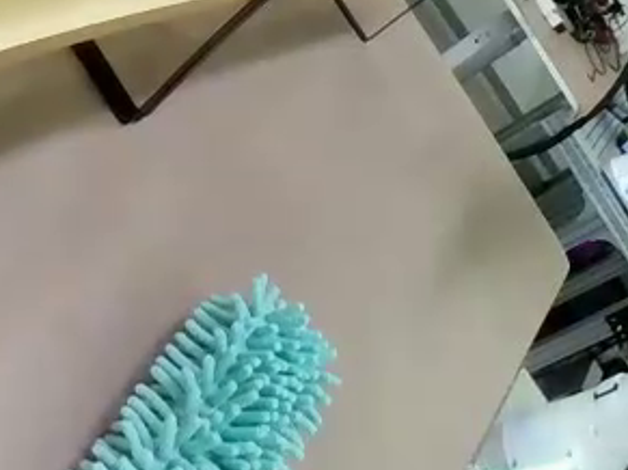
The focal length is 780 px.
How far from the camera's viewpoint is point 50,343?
0.45 metres

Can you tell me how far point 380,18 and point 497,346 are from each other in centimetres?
43.6

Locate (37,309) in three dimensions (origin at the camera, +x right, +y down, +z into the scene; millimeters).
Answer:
(-166, 41, 449)

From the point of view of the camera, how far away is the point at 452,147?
945mm

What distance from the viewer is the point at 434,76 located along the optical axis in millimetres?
1000

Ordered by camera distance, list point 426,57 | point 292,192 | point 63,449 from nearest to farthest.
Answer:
point 63,449 → point 292,192 → point 426,57

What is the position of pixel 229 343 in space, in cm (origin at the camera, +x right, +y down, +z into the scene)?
(-5.6, 7.0, 51.1)

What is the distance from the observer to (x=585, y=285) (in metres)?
2.46

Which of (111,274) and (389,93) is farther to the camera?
(389,93)

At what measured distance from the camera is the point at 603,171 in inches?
73.09

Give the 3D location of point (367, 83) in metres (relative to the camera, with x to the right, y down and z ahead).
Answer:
(0.056, -0.169, 0.860)

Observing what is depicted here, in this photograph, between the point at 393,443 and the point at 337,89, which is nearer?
the point at 393,443

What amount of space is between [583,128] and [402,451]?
1.47 meters

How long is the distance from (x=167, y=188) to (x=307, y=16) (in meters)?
0.34

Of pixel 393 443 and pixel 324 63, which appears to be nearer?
pixel 393 443

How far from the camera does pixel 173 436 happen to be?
1.478 feet

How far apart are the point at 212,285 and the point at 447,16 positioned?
325.9cm

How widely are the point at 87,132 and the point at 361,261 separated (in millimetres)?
278

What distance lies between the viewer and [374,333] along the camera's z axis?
667 millimetres

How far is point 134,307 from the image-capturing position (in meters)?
0.50

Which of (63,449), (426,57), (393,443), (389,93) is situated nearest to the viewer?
(63,449)

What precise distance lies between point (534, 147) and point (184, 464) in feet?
5.18

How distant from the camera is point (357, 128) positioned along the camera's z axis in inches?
31.50
